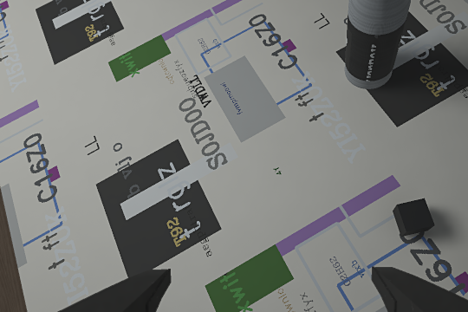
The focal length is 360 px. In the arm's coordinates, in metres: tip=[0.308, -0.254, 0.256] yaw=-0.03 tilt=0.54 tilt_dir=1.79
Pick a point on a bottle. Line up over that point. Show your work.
Bottle: pixel (373, 40)
Spot straight below the gripper: (302, 289)
Error right in the picture ≈ 0.074 m
Error up in the picture ≈ 0.197 m
Picture right, in the arm's axes = (cos(yaw), sin(yaw)) = (cos(-0.03), sin(-0.03)) = (1.000, -0.030)
Picture up, in the arm's axes = (-sin(yaw), cos(yaw)) = (0.030, 1.000)
Move = error right × picture right + error up × picture up = 0.074 × (1.000, -0.030) + 0.197 × (0.030, 1.000) = (0.080, 0.195) m
New position = tip + move = (0.308, -0.254) + (0.080, 0.195) = (0.388, -0.059) m
Length of the move = √(0.080² + 0.195²) = 0.211 m
Lined up before moving (within 0.02 m)? 0.211 ≥ 0.02, so no
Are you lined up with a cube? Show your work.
Cube: pixel (413, 216)
Spot straight below the gripper: (302, 289)
Error right in the picture ≈ 0.095 m
Error up in the picture ≈ 0.054 m
Picture right, in the arm's axes = (cos(yaw), sin(yaw)) = (cos(-0.03), sin(-0.03)) = (1.000, -0.030)
Picture up, in the arm's axes = (-sin(yaw), cos(yaw)) = (0.030, 1.000)
Move = error right × picture right + error up × picture up = 0.095 × (1.000, -0.030) + 0.054 × (0.030, 1.000) = (0.097, 0.051) m
New position = tip + move = (0.308, -0.254) + (0.097, 0.051) = (0.405, -0.203) m
Length of the move = √(0.097² + 0.051²) = 0.110 m
Lined up (within 0.02 m)? 0.110 ≥ 0.02, so no
